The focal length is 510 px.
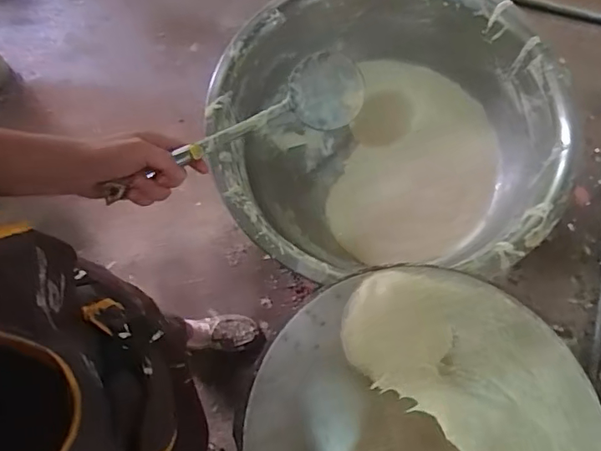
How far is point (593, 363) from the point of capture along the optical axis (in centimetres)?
137.0

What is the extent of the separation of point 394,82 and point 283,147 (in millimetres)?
243

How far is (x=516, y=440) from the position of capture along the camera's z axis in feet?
1.84

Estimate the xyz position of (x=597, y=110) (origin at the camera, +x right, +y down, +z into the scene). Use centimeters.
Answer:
(96.0, -37.1, 164.3)

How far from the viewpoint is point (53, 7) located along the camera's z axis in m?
1.82

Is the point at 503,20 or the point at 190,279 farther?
the point at 190,279

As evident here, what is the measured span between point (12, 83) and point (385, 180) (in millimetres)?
1457

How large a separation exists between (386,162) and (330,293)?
38.3 centimetres

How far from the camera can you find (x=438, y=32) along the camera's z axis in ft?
3.03

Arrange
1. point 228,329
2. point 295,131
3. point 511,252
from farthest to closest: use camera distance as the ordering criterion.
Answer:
1. point 228,329
2. point 295,131
3. point 511,252

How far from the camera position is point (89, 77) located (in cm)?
175.9

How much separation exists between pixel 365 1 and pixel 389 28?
0.07 metres

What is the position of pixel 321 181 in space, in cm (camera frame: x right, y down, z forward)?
(3.8, -8.2, 94.1)

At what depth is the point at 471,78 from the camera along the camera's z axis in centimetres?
95.2

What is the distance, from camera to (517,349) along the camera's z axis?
592mm

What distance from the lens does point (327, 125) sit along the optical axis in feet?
2.23

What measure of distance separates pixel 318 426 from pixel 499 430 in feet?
0.65

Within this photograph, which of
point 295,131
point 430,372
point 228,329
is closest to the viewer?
point 430,372

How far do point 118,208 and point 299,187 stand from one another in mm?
822

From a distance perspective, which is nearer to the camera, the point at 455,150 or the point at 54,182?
the point at 54,182

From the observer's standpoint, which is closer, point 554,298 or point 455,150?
point 455,150

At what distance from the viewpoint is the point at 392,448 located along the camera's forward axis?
1.821ft

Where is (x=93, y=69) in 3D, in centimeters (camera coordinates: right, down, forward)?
(-72.0, -54.0, 176.0)
